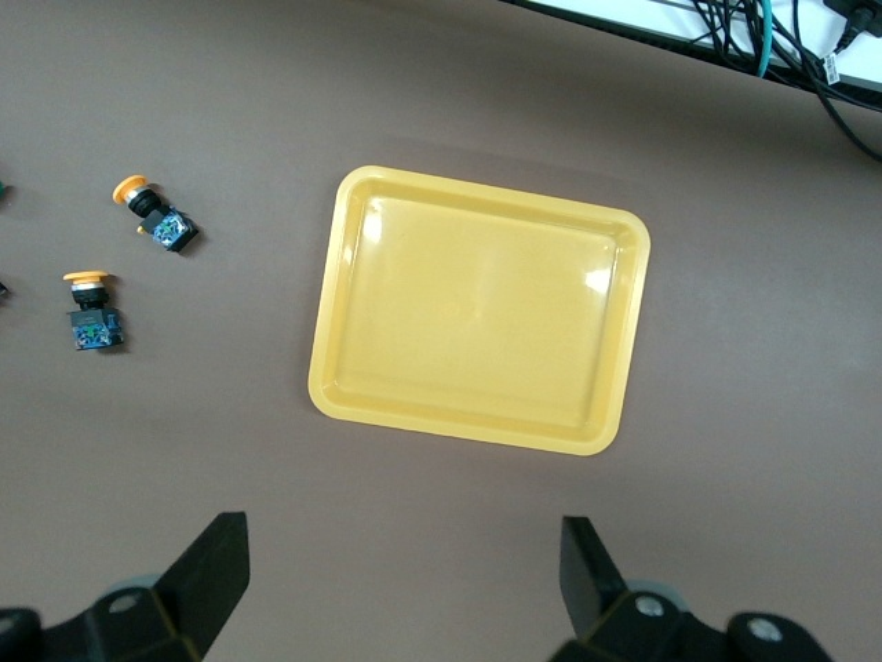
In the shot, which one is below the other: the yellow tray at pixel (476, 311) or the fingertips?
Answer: the fingertips
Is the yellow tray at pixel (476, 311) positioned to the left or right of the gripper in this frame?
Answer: right
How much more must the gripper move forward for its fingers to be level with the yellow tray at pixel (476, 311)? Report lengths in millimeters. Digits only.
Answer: 429
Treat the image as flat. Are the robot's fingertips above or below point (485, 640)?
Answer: above
